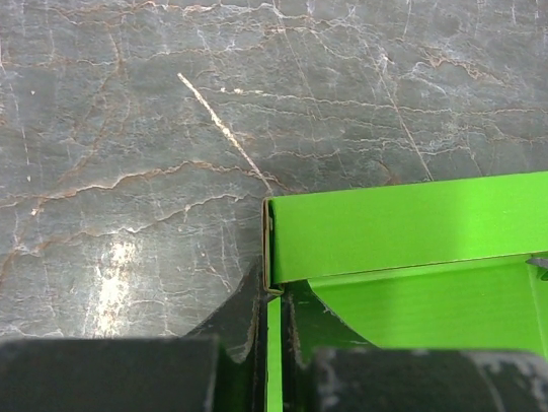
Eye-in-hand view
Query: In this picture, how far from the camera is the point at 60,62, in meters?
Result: 0.178 meters
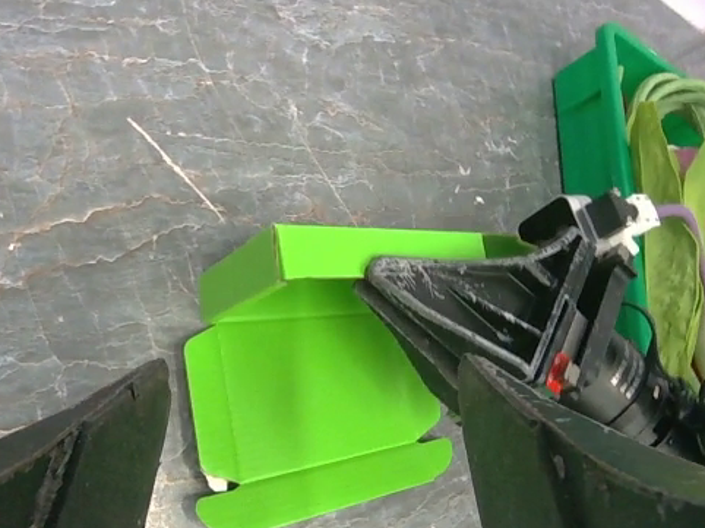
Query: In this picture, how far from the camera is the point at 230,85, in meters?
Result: 0.327 meters
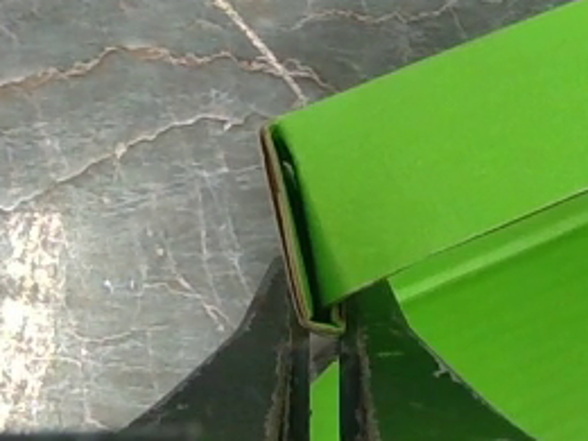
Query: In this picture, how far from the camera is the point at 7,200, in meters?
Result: 0.181 meters
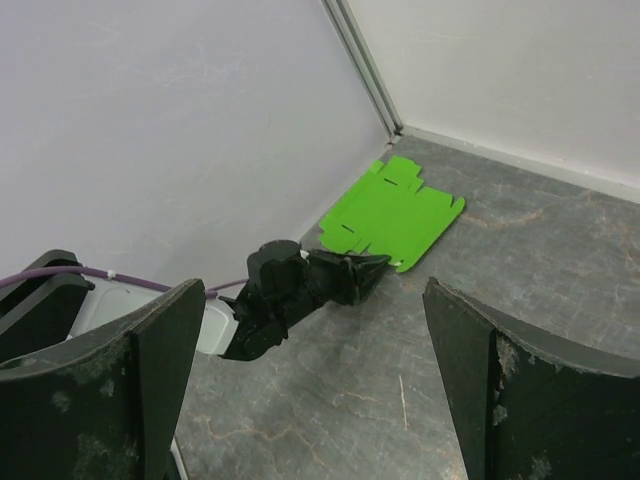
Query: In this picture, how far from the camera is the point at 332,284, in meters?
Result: 0.577 meters
